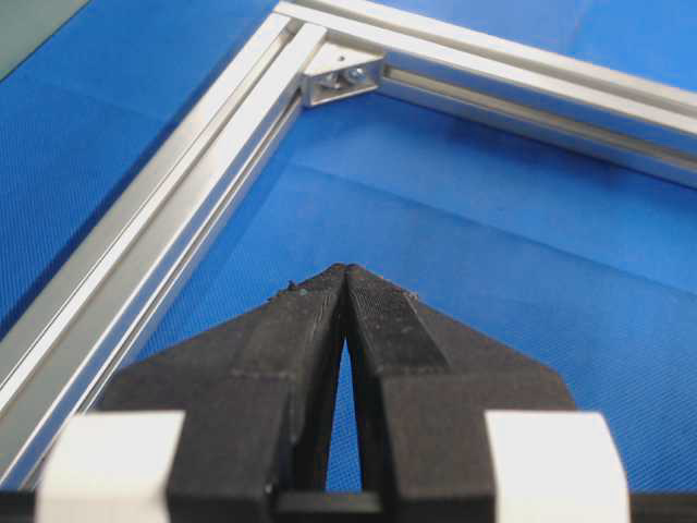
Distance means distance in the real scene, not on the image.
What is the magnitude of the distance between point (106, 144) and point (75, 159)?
15mm

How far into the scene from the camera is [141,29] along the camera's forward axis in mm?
355

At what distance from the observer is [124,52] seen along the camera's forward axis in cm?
34.3

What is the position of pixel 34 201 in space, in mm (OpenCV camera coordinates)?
(-123, -23, 282)

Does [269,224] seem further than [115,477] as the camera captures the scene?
Yes

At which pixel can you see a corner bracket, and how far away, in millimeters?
[345, 74], 314 millimeters

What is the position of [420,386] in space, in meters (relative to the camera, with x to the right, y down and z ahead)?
(0.009, 0.014, 0.075)

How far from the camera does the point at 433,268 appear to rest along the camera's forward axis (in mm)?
269

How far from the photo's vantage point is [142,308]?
23.9 centimetres

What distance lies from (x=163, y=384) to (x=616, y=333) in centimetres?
21.7

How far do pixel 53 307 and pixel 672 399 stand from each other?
0.694 feet

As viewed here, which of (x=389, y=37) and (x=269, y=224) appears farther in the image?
(x=389, y=37)

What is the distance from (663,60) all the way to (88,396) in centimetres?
32.2

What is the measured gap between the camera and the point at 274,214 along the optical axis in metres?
0.283

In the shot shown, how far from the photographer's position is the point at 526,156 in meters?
0.310

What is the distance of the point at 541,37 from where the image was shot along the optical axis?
0.368 meters

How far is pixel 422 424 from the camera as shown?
0.070 metres

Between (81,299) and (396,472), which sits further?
(81,299)
